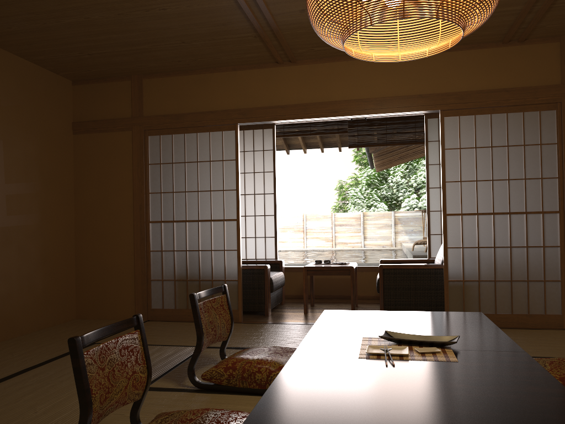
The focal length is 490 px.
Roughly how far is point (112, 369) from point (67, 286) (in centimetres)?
343

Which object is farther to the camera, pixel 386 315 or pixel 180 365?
pixel 180 365

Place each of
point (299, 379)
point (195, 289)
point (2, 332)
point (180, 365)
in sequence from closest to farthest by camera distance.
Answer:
point (299, 379)
point (180, 365)
point (2, 332)
point (195, 289)

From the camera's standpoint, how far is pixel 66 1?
133 inches

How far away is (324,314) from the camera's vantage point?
311 centimetres

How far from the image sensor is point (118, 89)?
16.5ft

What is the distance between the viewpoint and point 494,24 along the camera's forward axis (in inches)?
153

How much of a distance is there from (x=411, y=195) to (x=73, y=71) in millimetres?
12669

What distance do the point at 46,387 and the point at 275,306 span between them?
2.81 meters

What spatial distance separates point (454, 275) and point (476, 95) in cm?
338

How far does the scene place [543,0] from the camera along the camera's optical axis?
3.51 metres

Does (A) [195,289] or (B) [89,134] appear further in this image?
(A) [195,289]

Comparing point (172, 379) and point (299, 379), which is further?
point (172, 379)

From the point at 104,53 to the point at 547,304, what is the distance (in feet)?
21.3

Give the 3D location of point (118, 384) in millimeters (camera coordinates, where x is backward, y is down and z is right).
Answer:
(-1945, 647, -650)

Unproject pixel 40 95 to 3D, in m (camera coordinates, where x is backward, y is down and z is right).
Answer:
(-4.67, -1.21, -2.31)

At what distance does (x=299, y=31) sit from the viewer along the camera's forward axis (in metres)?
3.97

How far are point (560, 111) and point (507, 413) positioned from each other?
11.8 feet

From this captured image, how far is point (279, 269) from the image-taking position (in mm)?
5804

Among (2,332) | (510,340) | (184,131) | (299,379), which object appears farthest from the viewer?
(184,131)

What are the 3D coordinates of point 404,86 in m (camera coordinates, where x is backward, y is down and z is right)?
(-4.45, -1.23, 1.11)

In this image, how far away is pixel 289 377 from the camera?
1.82 metres

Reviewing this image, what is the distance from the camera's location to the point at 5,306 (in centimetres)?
418
